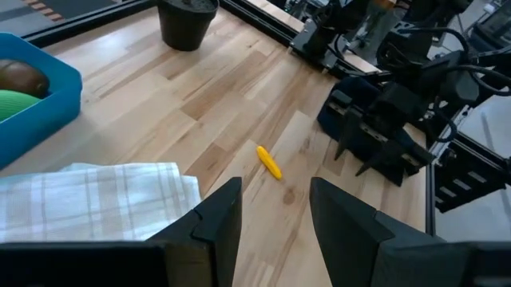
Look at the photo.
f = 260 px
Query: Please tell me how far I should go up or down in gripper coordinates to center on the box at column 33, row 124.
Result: Down by 2.5 cm
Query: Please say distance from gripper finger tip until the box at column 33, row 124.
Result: Roughly 34.0 cm
